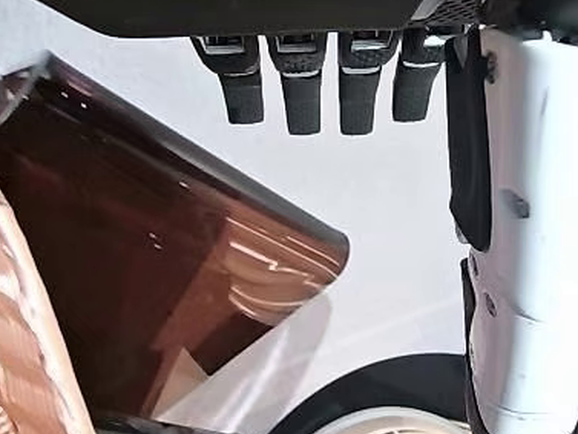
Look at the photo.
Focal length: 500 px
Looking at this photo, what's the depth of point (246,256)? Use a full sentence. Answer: The camera is separated from point (246,256) by 40.6 centimetres.
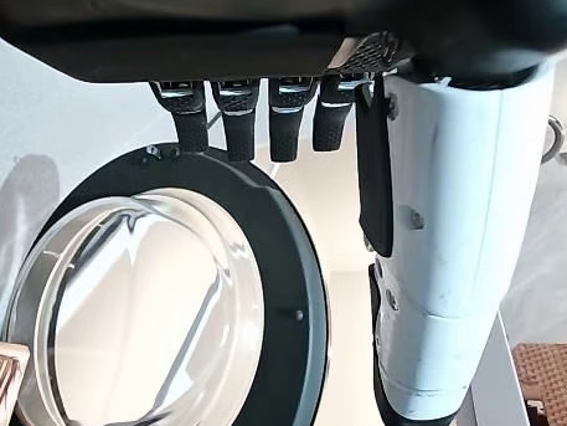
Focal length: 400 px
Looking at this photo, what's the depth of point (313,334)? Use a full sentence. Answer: The camera is separated from point (313,334) by 34.5 centimetres.
